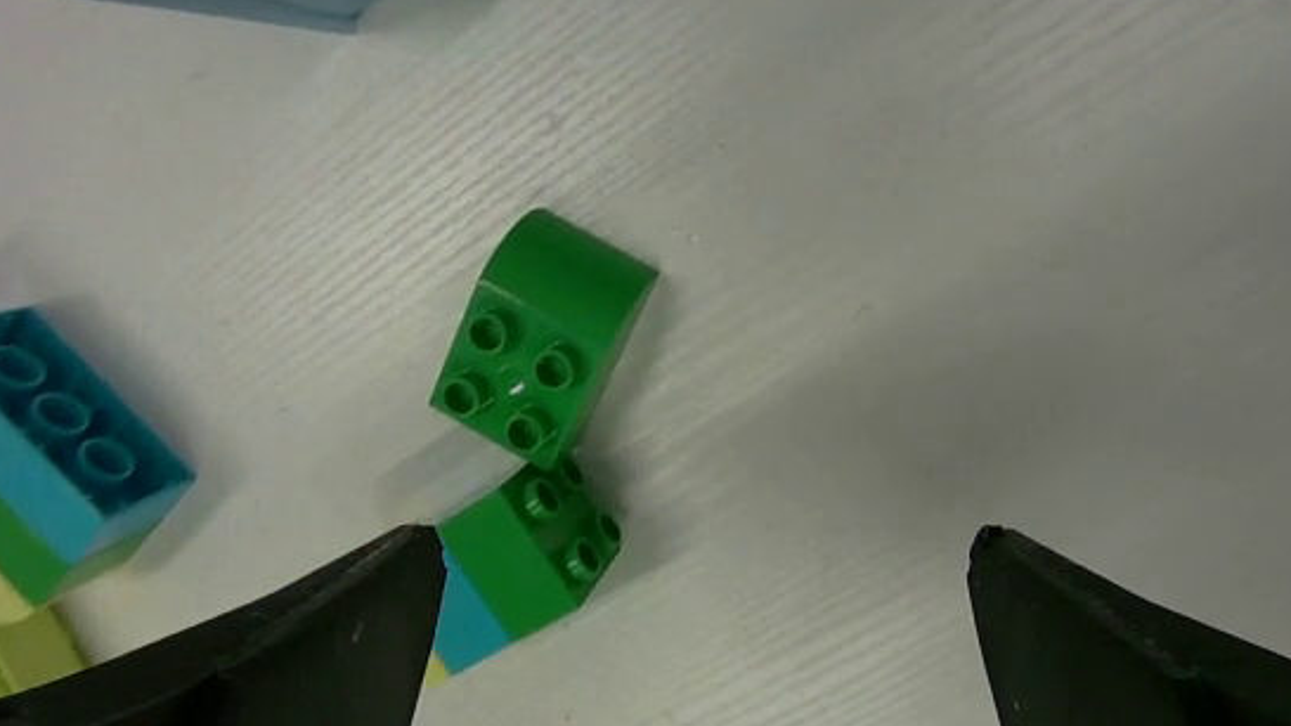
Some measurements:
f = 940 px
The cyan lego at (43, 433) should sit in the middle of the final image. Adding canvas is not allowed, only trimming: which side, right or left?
right
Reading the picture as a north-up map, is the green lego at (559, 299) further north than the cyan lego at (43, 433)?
yes
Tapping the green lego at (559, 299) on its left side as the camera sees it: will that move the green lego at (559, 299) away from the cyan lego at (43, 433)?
yes
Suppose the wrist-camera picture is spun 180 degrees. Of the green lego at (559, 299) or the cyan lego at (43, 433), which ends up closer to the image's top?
the cyan lego
